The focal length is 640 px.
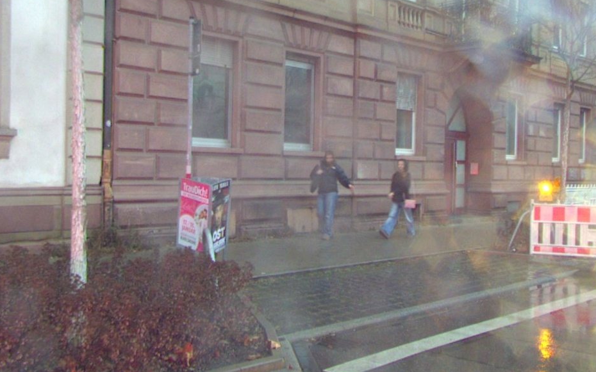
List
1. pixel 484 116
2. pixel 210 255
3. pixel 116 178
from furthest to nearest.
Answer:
1. pixel 484 116
2. pixel 116 178
3. pixel 210 255

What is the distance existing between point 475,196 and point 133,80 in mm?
11900

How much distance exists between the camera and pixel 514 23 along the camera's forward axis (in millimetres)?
16994

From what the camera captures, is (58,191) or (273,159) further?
(273,159)

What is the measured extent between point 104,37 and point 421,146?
29.3 feet

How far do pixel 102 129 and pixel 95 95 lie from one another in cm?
53

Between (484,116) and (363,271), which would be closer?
(363,271)

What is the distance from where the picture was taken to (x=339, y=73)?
13.8 metres

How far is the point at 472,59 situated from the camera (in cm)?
1627

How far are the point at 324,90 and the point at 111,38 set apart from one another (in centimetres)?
513

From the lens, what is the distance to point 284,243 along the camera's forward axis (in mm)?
11261

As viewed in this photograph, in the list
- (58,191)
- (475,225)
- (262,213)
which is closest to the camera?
(58,191)

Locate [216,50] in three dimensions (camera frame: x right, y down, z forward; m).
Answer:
(-1.49, -2.38, 11.50)

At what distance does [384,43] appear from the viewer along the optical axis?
48.3 feet

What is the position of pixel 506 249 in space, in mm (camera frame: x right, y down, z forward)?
(3797, 1118, 12247)

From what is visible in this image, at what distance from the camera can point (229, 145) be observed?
38.8 feet

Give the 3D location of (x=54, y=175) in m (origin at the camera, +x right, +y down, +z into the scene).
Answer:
(-3.67, -0.16, 9.25)

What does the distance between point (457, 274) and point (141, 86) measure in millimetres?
5647

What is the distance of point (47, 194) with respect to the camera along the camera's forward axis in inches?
359

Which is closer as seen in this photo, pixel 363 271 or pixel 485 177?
pixel 363 271

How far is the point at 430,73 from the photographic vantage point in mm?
16092

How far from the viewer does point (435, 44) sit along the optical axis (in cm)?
1591

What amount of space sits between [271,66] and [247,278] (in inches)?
204
